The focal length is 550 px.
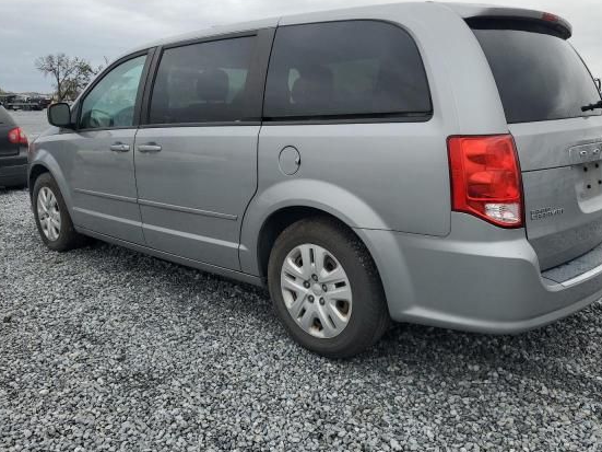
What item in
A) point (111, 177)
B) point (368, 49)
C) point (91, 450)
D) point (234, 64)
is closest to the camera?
point (91, 450)

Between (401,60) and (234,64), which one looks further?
(234,64)

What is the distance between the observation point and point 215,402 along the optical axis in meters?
2.56

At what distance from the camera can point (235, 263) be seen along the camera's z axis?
3271mm

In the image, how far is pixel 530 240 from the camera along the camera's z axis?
7.61 feet

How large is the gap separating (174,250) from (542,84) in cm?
241

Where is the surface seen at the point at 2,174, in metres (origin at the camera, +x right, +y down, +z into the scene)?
(-4.46, -0.77, 8.24)

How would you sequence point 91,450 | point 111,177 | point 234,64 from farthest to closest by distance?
point 111,177 > point 234,64 > point 91,450

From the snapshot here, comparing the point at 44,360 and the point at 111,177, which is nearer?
the point at 44,360

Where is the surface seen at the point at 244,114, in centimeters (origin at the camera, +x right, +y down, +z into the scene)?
(-32, -63, 310)

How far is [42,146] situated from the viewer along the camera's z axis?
195 inches

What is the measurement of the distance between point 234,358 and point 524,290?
152 cm

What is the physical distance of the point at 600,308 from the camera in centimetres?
348

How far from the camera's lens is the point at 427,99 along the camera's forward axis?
239cm

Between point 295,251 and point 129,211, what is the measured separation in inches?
65.0

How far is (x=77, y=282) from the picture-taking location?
13.9ft

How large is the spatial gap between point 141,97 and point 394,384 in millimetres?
2566

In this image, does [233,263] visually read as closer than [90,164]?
Yes

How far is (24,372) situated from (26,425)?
517mm

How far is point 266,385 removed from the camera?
2691 mm

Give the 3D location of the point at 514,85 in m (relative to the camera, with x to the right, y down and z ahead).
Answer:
(0.94, -0.62, 2.42)

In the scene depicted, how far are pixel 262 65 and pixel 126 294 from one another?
1.96 meters

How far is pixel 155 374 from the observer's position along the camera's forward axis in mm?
2815
